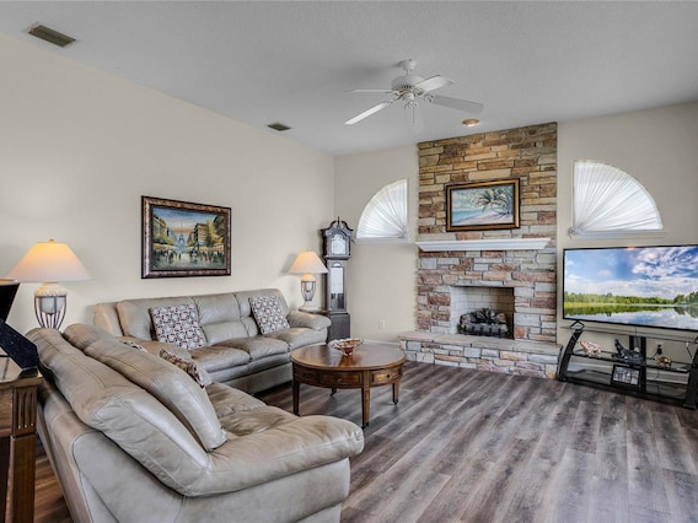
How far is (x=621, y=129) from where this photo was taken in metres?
4.81

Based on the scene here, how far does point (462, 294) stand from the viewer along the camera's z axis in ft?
20.1

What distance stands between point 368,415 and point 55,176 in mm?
3184

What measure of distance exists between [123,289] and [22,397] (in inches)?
110

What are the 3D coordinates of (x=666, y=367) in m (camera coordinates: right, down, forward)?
(2.96, 0.99, 4.00)

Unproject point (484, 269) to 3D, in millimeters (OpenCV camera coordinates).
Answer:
(1771, 104, 5670)

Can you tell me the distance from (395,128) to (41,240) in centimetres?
386

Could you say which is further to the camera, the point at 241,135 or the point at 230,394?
the point at 241,135

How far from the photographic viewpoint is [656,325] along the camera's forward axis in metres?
4.29

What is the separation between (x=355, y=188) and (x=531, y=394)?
12.7 ft

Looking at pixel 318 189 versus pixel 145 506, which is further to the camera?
pixel 318 189

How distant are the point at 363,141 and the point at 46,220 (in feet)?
12.6

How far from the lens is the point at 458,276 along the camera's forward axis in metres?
5.85

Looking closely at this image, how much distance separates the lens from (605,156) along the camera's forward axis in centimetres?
491

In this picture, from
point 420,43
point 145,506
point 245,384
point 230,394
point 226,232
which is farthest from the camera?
point 226,232

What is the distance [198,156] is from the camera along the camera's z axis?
4.83 m

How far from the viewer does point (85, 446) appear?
1.36m

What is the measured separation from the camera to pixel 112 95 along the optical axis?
4021 millimetres

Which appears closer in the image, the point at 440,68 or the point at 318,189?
the point at 440,68

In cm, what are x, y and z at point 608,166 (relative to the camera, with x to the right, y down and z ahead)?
(296, -108, 492)

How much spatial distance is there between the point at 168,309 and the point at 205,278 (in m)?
0.83

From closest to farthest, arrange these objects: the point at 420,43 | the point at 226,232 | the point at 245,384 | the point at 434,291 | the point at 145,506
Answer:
the point at 145,506
the point at 420,43
the point at 245,384
the point at 226,232
the point at 434,291

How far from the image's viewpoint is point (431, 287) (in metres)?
6.07
